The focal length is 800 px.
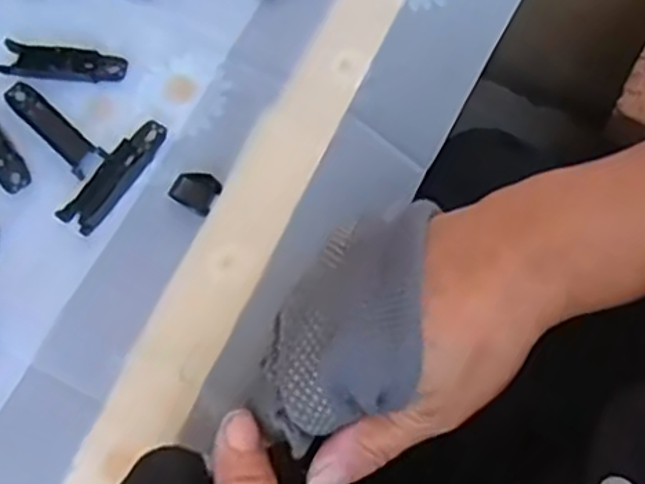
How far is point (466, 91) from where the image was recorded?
0.434 m

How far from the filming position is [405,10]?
1.393ft

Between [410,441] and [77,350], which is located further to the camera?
[77,350]

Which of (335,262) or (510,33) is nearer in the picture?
(335,262)

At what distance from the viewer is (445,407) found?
29.1cm

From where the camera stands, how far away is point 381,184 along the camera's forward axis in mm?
419

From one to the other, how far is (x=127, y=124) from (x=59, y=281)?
86 mm

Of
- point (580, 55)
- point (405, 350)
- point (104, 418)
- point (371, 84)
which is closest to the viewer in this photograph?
point (405, 350)

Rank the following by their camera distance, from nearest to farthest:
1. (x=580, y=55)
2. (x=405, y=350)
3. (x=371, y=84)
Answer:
(x=405, y=350) → (x=371, y=84) → (x=580, y=55)

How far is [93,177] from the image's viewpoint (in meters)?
0.410

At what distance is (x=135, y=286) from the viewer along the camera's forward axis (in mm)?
389

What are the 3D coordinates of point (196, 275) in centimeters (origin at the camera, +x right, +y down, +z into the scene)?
(-5.8, 1.5, 38.8)

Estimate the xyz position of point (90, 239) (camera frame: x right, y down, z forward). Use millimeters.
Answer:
(-110, -2, 399)

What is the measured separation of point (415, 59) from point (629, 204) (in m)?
0.163

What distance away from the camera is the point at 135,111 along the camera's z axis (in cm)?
42.3

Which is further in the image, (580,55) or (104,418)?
(580,55)

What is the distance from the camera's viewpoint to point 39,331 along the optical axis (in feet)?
1.280

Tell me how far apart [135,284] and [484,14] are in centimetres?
23.4

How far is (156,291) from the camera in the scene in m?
0.387

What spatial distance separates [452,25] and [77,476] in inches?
11.39

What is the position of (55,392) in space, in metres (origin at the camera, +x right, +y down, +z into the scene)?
(-0.118, 0.067, 0.380)

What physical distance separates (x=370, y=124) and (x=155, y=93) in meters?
0.113

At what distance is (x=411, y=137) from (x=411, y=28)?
0.059 m
